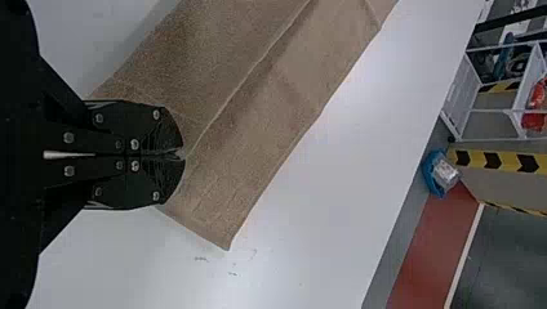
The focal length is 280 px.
### in the picture how much farther away pixel <519, 271> is than pixel <368, 249>
Write numbers in words.
Two hundred ninety-two centimetres.

### If I'm looking through this camera, how far away is the towel at <258, 110>? Write numbers in words.
Thirty-three centimetres.

### Pixel <498, 287> vs pixel <199, 210>: is the first one farther from the camera?
Yes.

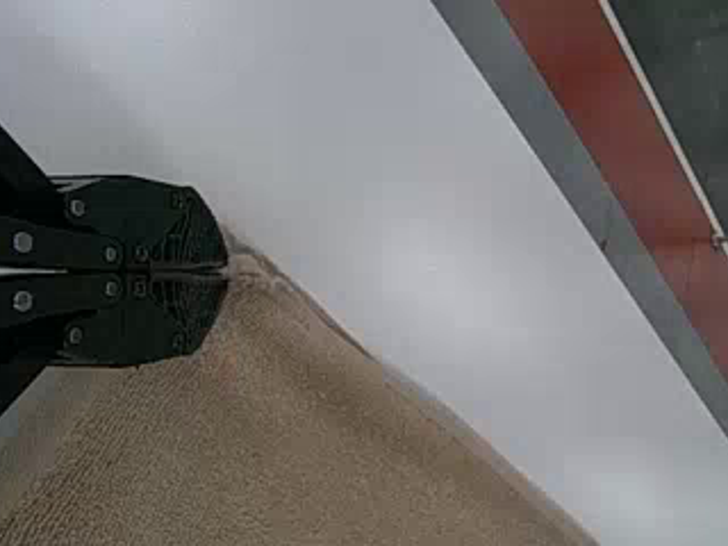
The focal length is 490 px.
### in the picture how much farther away pixel <713, 128> is than pixel <142, 390>
Write numbers in words.
Three hundred thirteen centimetres.

### If I'm looking through this camera, how far away is pixel <164, 164>? Write numbers in words.
Twenty-three centimetres.

### Pixel <551, 69> vs the towel at <283, 422>: is the first one farther from the camera?
Yes.

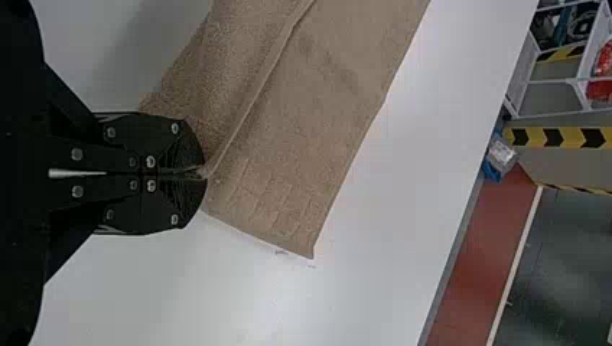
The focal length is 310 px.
### in the picture how much farther away pixel <527, 265> is than the towel at <311, 108>
Write numbers in words.
Two hundred forty centimetres.

### If I'm looking through this camera, how far away is pixel <546, 229>? Write numbers in words.
Two hundred eighty-eight centimetres.

### Pixel <311, 280> vs pixel <124, 265>: is the first one farther from the camera?
Yes.

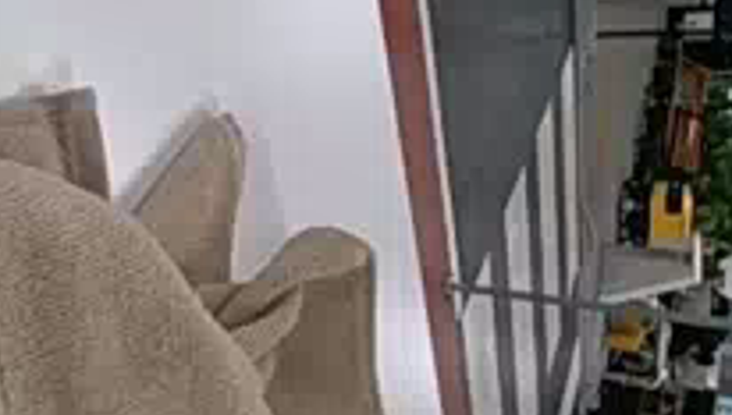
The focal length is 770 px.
### in the picture how much farther away pixel <453, 179> is than pixel <222, 186>
Write numbers in words.
Three hundred forty-three centimetres.

### If I'm looking through this camera, how far away is pixel <232, 143>? Write numbers in words.
Thirty-six centimetres.

### Pixel <591, 5> vs pixel <278, 157>: is the first one farther from the camera?
Yes.

